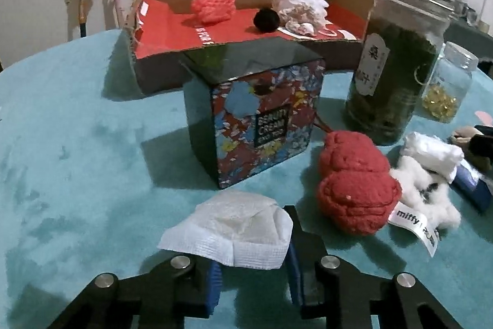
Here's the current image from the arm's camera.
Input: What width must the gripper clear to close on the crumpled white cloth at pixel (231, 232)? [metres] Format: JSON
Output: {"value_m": 0.042}
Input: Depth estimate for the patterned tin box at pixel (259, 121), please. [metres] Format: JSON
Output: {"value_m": 0.125}
